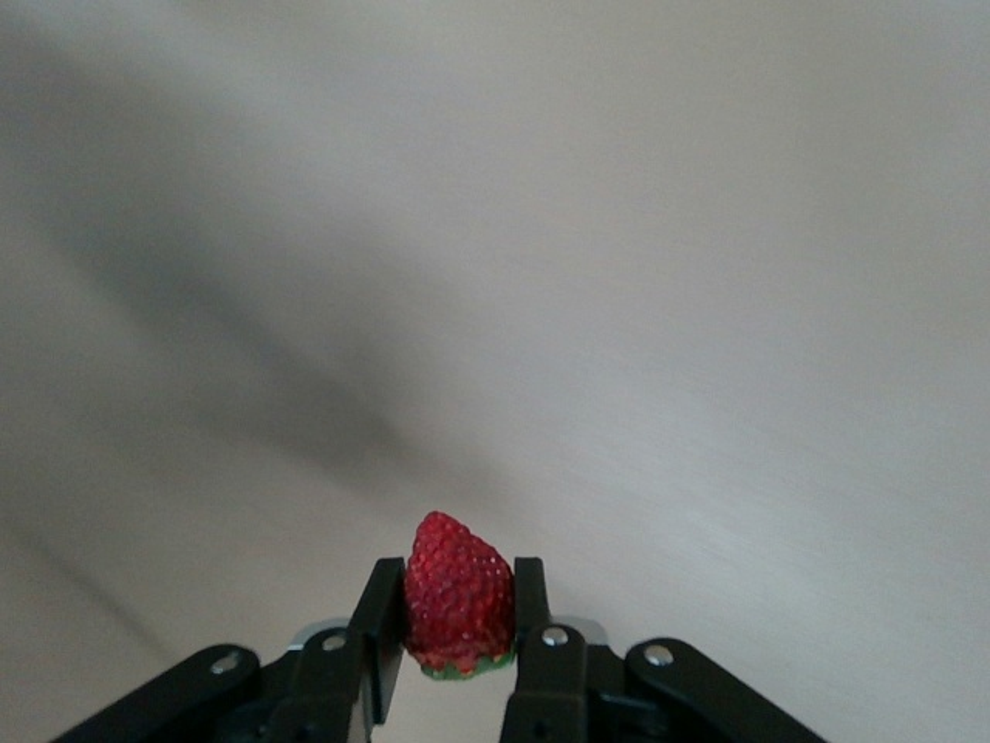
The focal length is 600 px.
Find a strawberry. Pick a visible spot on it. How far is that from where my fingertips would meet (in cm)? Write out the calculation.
Where the fingertips would meet: at (459, 592), depth: about 16.4 cm
Strawberry: at (458, 606), depth: about 13.1 cm
Forward = object depth - fingertip depth = 13.1 - 16.4 = -3.3 cm
Right of the fingertips: about 0.2 cm
Down from the fingertips: about -0.9 cm
Total distance = sqrt(forward^2 + right^2 + down^2) = sqrt((-3.3)^2 + 0.2^2 + (-0.9)^2) = 3.4 cm
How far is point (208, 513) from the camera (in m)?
0.244
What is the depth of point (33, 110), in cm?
24.3
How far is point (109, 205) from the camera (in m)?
0.243
